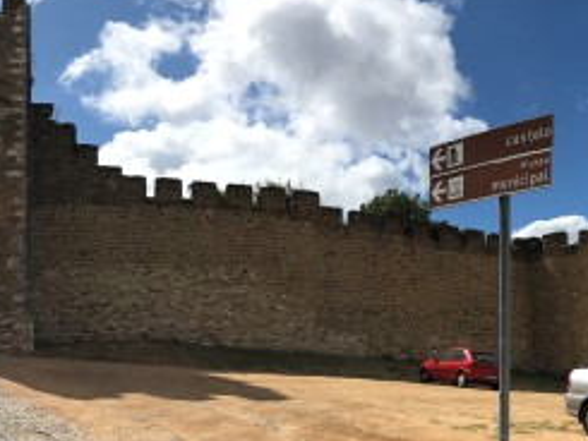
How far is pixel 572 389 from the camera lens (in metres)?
15.1

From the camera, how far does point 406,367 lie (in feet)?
105

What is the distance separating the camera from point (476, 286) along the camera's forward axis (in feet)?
114

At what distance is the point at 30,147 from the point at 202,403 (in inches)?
528

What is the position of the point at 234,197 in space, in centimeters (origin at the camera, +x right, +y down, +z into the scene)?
(-167, -62, 3019)

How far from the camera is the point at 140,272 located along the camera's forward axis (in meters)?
28.4

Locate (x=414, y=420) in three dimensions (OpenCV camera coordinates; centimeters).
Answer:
(142, 255, 1491)

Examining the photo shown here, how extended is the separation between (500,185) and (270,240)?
2180 cm

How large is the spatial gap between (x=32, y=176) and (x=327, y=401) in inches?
511

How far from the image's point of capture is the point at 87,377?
1973 centimetres

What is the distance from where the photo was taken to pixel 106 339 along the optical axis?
91.6 feet

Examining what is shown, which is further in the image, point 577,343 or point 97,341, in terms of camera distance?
point 577,343

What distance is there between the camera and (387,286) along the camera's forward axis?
3268 centimetres

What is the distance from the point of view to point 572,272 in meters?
36.5

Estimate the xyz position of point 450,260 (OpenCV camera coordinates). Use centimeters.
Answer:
(419, 117, 3439)

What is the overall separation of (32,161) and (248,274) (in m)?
6.45

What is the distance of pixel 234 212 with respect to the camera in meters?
30.1

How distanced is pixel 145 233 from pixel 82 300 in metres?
2.40

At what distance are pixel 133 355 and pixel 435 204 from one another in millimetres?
17932
